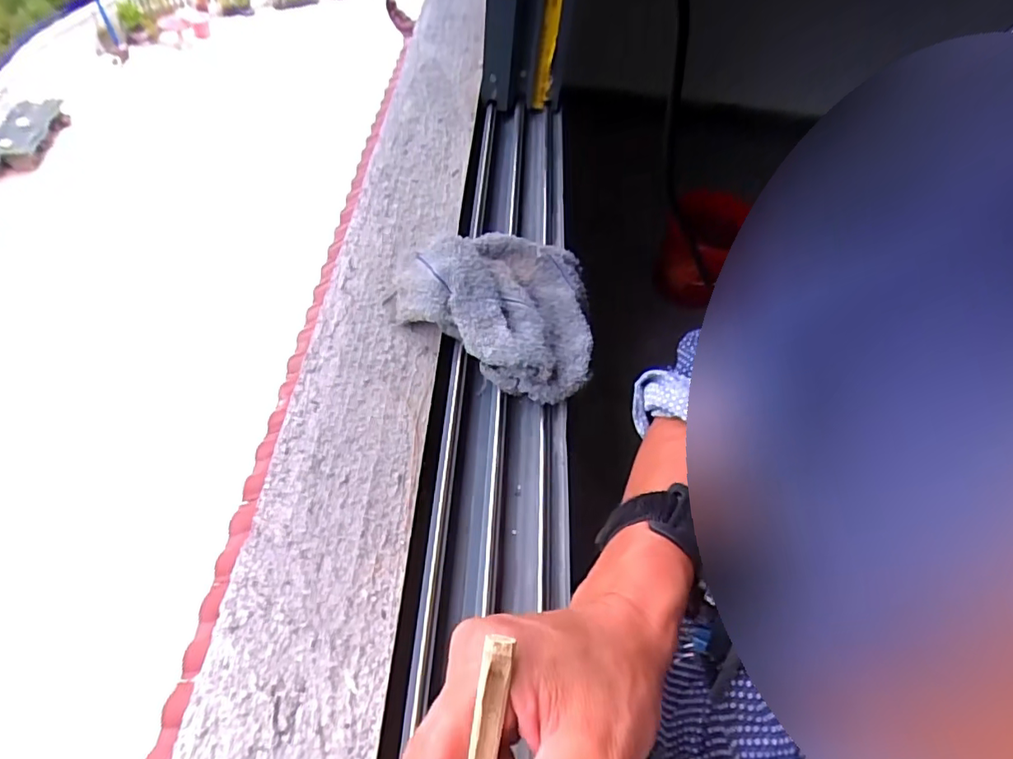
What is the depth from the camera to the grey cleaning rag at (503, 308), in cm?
42.6
